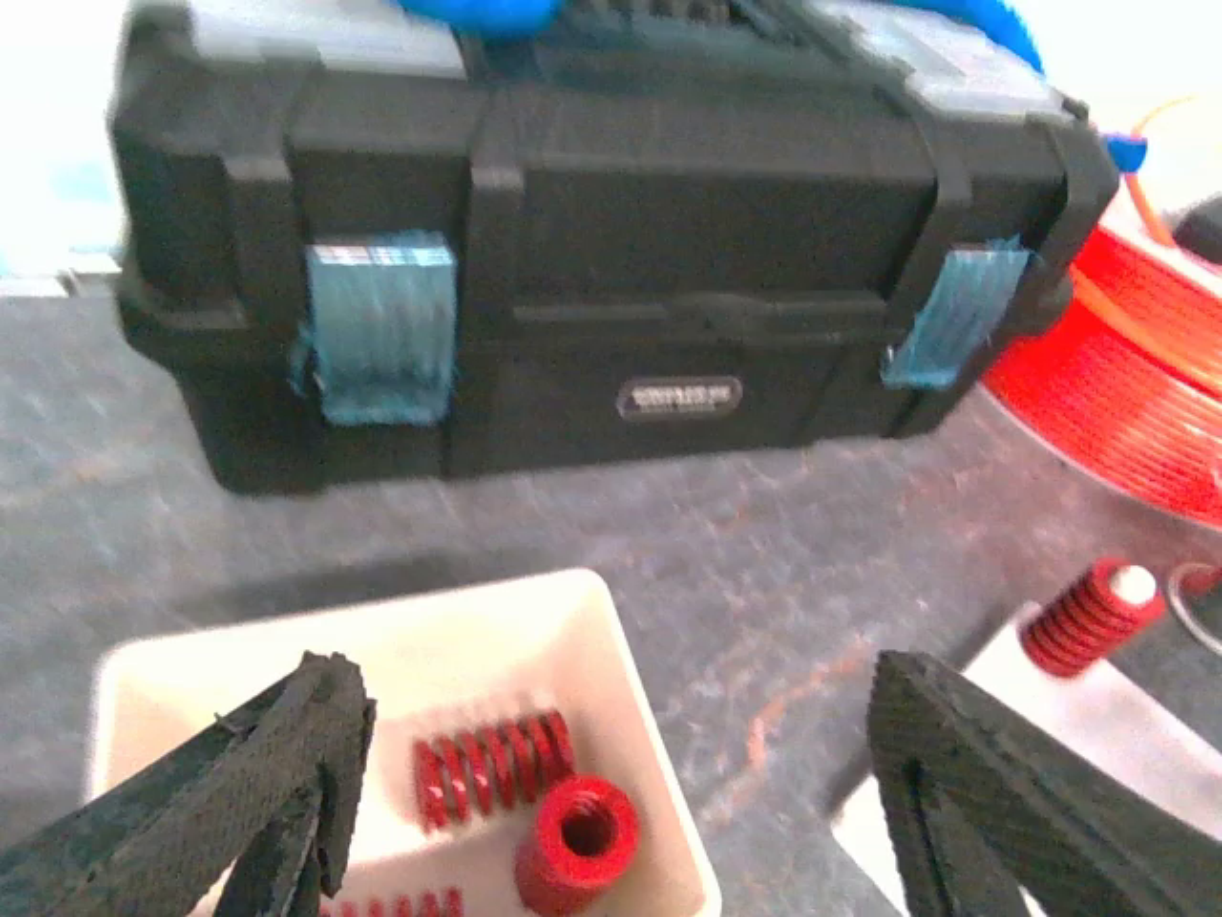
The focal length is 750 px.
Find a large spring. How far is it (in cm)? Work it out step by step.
Pixel: (478, 768)
Edges: (417, 787), (571, 751)
Apparent size = √((571 − 417)² + (787 − 751)²) = 158 px
True size ≈ 5.1 cm
Depth = focal length × true size ÷ apparent size = 750 × 5.1 ÷ 158 = 24.2 cm
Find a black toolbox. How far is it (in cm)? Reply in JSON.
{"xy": [701, 224], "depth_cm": 27.4}
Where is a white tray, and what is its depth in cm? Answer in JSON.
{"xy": [464, 658], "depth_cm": 25.6}
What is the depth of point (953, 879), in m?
0.078
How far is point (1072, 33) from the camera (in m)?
0.514
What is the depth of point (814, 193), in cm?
27.9
